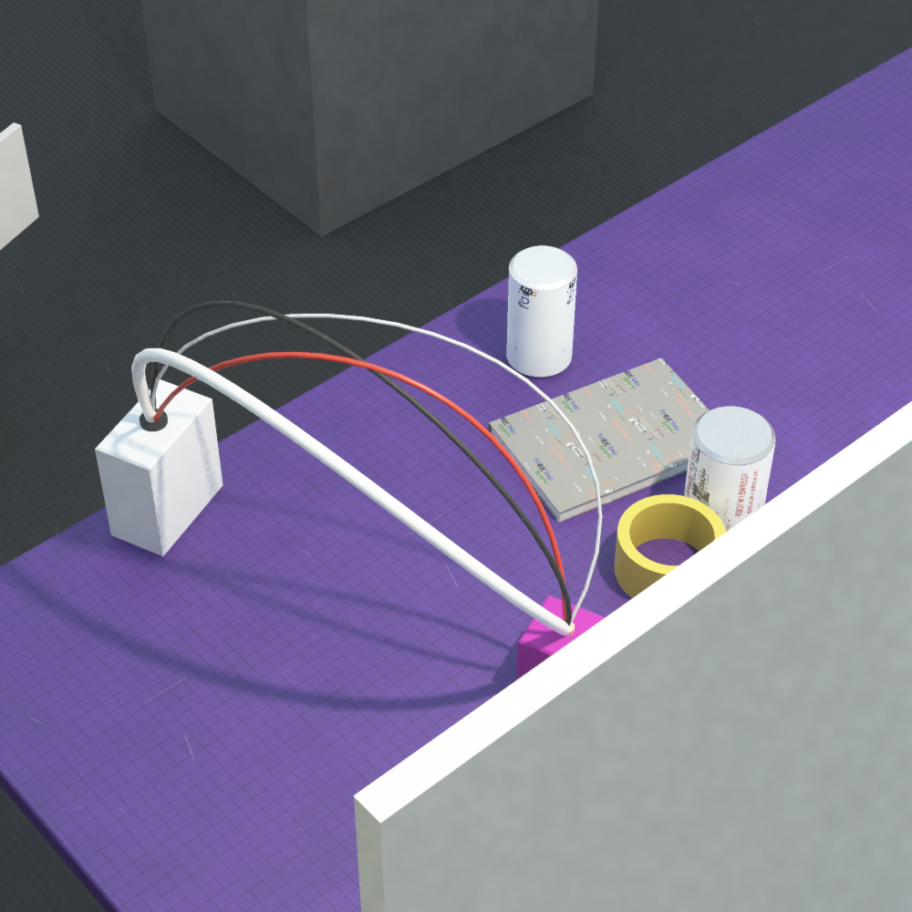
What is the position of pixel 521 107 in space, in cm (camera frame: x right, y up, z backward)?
(11.1, 59.2, -319.6)

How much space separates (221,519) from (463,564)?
14.38 inches

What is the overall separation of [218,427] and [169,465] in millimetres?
1069

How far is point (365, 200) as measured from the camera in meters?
3.055

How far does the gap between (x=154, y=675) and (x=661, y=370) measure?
59.5 centimetres

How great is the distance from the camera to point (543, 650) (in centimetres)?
157.1

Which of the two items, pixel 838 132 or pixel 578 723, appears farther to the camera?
pixel 838 132

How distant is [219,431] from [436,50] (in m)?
0.725

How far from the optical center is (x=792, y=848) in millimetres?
1336

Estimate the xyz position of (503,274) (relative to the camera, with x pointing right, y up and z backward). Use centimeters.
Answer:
(7.6, 28.6, -297.2)

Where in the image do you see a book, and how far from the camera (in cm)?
(616,433), 181.0 cm

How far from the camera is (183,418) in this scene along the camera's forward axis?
167.7 centimetres

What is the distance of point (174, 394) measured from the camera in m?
1.599

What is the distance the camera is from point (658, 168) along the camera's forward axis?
3.169 meters

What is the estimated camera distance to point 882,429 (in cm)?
107.4

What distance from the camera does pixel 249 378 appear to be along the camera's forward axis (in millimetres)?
2802

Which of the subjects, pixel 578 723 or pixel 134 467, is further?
pixel 134 467

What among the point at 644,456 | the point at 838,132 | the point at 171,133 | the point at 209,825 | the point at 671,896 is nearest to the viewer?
the point at 671,896
